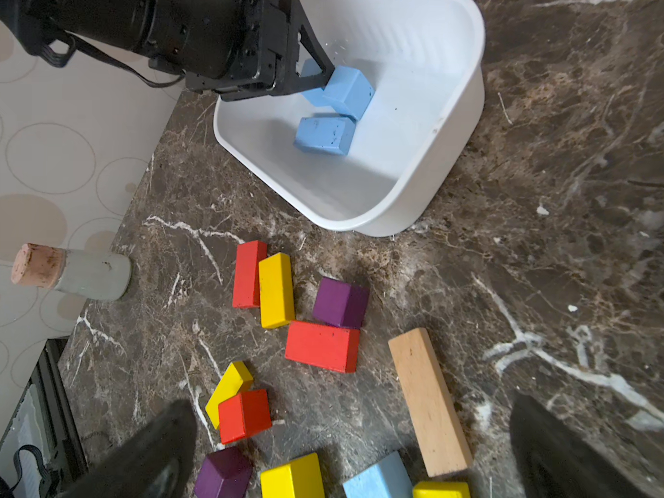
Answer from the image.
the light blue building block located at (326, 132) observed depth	30 cm.
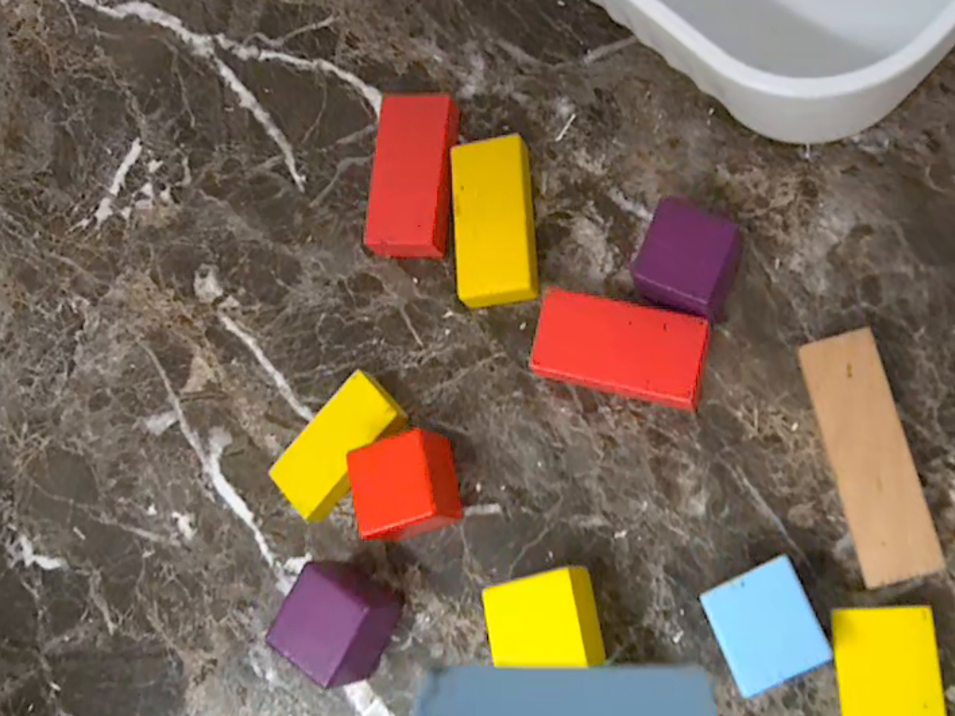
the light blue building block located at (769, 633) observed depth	27 cm.
